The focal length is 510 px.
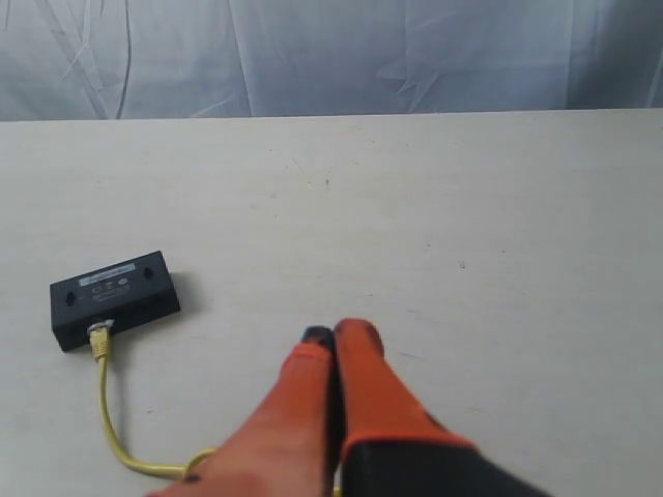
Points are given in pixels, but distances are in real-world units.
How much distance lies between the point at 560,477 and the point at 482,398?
2.27 inches

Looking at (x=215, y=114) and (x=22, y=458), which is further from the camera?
(x=215, y=114)

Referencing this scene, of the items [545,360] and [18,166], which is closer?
[545,360]

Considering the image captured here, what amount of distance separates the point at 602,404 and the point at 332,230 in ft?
0.819

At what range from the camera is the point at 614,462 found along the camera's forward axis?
0.274 meters

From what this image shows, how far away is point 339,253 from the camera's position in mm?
438

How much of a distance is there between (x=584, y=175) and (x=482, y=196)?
11.3cm

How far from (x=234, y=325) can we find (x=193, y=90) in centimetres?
58.0

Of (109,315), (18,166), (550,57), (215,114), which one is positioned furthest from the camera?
(215,114)

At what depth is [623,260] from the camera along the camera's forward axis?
0.410 m

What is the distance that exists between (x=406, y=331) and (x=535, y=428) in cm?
10.0

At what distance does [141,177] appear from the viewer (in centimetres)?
57.8

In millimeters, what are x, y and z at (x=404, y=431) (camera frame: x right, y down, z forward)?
(11, 29, 73)

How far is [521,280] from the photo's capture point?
0.396 metres

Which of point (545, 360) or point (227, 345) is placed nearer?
point (545, 360)

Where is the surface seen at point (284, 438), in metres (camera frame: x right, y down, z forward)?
(-0.006, 0.030, 0.072)

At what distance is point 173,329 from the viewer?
0.373m

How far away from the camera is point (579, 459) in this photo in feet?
0.908

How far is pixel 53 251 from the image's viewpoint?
18.35 inches

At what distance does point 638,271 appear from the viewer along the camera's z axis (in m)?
0.397

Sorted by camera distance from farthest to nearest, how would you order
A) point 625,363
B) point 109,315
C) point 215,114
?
point 215,114 > point 109,315 > point 625,363

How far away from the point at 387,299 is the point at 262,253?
122 millimetres

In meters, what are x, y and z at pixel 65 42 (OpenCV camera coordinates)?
(-0.427, -0.298, 0.833)
